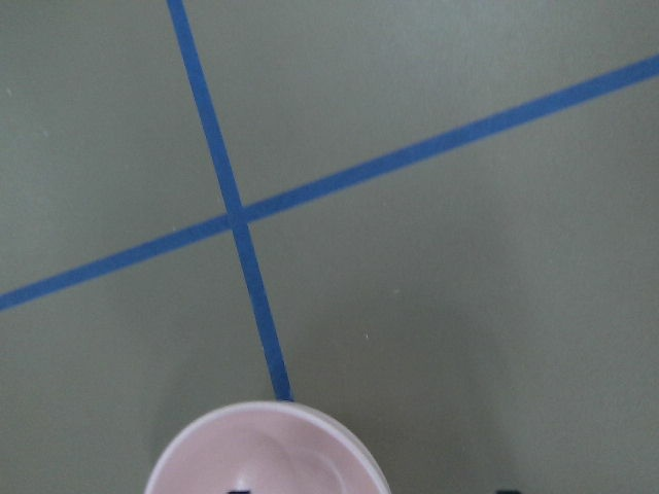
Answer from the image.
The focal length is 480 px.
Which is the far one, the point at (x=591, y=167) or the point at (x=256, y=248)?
point at (x=256, y=248)
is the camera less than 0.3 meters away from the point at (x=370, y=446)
Yes
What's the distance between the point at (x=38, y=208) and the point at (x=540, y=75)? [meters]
0.308
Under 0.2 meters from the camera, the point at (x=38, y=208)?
No
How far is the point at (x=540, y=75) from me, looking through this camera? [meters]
0.244
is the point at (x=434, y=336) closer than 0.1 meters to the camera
No
